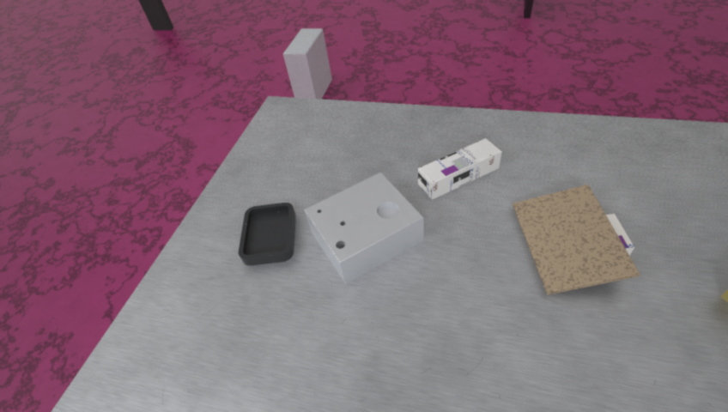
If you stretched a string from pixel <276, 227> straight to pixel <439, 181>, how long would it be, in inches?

7.6 in

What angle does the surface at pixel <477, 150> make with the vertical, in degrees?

90°

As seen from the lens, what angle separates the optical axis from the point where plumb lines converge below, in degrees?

42°

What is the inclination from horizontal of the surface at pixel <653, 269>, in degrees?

0°

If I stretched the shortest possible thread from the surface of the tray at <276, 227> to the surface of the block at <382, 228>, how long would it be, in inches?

0.7 in

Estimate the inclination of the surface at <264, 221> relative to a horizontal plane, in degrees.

0°

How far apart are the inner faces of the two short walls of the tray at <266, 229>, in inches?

2.6 in

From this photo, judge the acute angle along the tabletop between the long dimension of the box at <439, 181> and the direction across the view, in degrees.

27°

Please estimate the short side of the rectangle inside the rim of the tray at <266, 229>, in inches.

1.9 in

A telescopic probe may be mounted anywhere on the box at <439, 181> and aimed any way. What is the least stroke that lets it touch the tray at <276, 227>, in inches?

5.9 in

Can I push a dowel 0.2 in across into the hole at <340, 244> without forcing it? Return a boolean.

true

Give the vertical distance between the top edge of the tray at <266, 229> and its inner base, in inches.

0.3 in

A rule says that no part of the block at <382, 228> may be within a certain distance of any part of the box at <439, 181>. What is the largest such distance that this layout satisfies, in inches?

1.7 in

